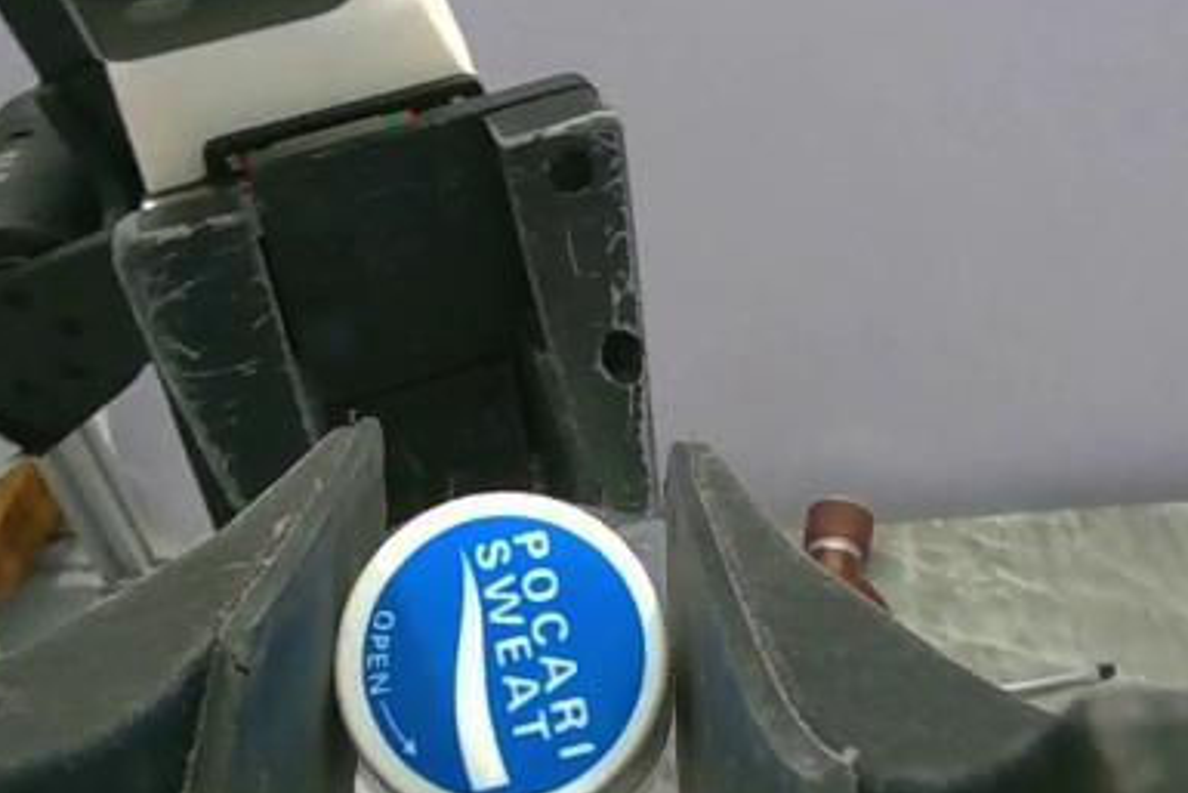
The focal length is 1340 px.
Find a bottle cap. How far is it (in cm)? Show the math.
Location: (501, 658)
Edge pixels: (337, 677), (664, 677)
Size in pixels = 664 - 337 = 327 px
Physical size ≈ 2.8 cm
Distance = focal length · physical size / size in pixels = 1340 · 2.8 / 327 = 11.5 cm
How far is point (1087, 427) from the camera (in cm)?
77.1
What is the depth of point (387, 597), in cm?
11.8
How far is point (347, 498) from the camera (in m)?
0.125
